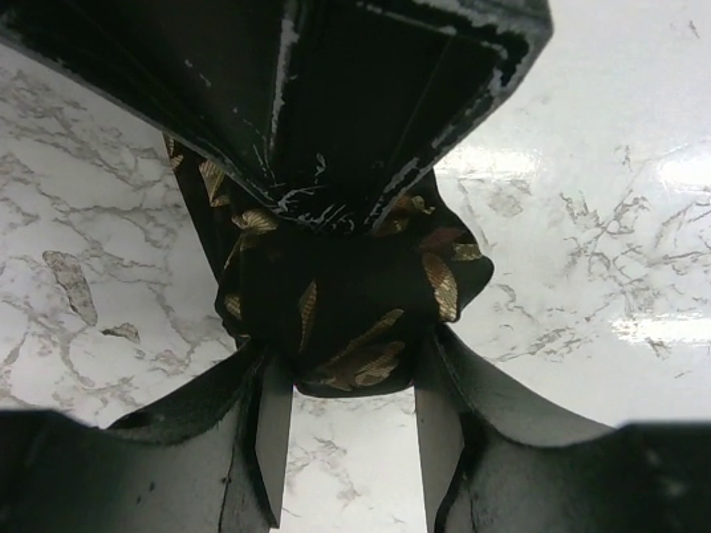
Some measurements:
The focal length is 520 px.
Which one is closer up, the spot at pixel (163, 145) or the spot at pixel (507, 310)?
Between the spot at pixel (163, 145) and the spot at pixel (507, 310), the one closer to the camera is the spot at pixel (163, 145).
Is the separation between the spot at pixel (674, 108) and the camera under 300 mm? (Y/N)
Y.
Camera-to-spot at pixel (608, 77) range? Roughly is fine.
In camera coordinates, the spot at pixel (608, 77) has a depth of 146 mm.
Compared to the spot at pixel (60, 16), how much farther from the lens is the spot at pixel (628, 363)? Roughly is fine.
Relative to the camera, the spot at pixel (628, 363) is deeper than the spot at pixel (60, 16) by 135 mm.
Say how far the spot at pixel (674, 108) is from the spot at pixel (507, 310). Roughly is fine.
The straight-line distance between the spot at pixel (674, 108) and the spot at pixel (507, 310) is 81 mm.
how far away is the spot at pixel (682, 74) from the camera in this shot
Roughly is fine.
From the lens, the spot at pixel (682, 74) is about 148 mm away.
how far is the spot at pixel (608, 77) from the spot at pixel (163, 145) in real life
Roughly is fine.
The segment joining the spot at pixel (163, 145) and the spot at pixel (608, 77) has a length of 126 mm.
